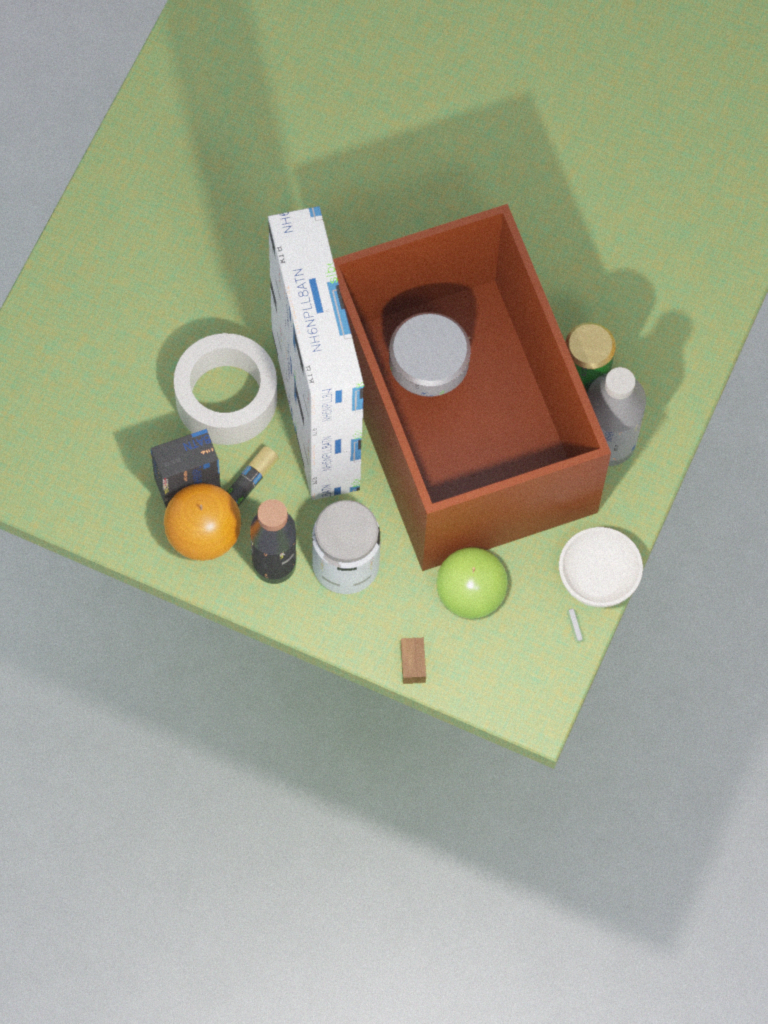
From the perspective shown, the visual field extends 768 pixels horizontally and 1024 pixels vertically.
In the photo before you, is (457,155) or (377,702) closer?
(457,155)

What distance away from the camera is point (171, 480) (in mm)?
3415

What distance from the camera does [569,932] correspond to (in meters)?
4.200

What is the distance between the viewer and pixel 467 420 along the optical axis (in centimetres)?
352.1

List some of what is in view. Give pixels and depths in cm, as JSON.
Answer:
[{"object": "battery", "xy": [252, 475], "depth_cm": 347.4}, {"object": "can", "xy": [429, 354], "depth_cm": 341.9}]

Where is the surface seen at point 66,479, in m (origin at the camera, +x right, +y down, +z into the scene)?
(-0.340, -0.035, 3.491)

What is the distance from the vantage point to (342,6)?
3.705 metres

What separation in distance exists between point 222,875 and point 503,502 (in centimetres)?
104.5

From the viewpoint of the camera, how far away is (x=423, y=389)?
3.419m

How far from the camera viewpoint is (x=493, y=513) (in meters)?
3.372

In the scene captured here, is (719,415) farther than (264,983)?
Yes

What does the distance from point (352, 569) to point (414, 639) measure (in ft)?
0.341

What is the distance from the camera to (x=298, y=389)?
336.0cm

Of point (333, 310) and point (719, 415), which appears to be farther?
point (719, 415)

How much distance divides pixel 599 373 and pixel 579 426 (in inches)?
2.62

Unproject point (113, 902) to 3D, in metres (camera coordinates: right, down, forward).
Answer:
(-0.348, 0.503, 4.203)

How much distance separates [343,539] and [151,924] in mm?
1007

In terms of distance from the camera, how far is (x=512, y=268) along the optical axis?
346.9 cm
